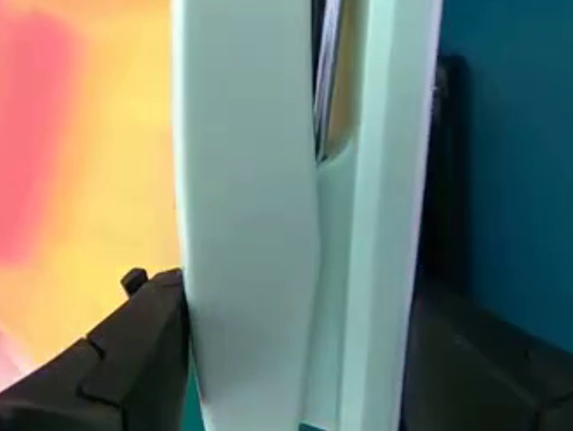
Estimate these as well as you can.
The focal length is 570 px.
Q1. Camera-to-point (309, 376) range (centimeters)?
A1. About 9.5 cm.

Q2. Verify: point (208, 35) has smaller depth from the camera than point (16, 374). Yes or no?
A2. Yes.

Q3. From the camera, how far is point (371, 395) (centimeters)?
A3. About 9.1 cm.

